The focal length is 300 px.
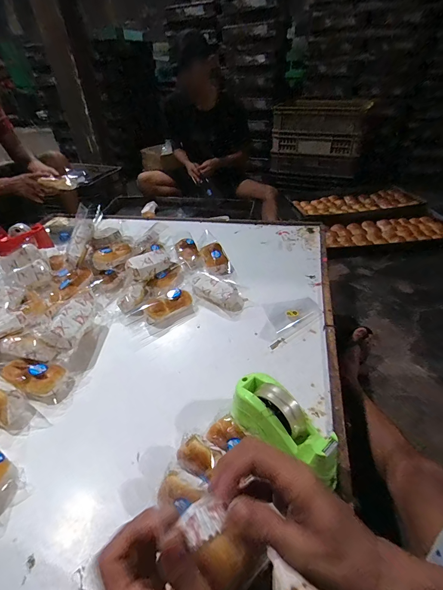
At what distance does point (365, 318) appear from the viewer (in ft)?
3.888

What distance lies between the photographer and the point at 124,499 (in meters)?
0.475

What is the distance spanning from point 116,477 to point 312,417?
1.197ft

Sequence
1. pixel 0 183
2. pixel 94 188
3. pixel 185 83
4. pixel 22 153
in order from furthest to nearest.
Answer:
pixel 94 188
pixel 185 83
pixel 22 153
pixel 0 183

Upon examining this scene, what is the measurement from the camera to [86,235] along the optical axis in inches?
35.17

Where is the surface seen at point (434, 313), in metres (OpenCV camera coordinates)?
(0.831, 0.073, 1.185)

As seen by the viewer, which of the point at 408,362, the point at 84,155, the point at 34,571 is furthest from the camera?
the point at 84,155

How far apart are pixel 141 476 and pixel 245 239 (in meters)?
0.880

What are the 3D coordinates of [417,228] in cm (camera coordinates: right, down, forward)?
(110.0, -37.3, 170.5)

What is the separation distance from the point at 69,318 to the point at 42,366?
0.372 ft

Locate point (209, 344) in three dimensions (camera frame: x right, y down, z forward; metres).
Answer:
(-0.030, 0.119, 0.734)

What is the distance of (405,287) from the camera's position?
4.399 ft

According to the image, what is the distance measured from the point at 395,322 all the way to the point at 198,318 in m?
0.805

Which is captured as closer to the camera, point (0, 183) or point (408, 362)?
point (408, 362)

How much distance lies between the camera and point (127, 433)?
572 millimetres

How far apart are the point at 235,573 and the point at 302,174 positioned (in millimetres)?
2461

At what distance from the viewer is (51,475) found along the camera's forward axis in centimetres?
51.7

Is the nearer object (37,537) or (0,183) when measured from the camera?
(37,537)

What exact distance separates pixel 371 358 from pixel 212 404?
67.8cm

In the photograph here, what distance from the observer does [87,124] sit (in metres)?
2.211

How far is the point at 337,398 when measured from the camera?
60.0 cm

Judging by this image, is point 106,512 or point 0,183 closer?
point 106,512

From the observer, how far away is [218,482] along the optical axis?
0.243 m
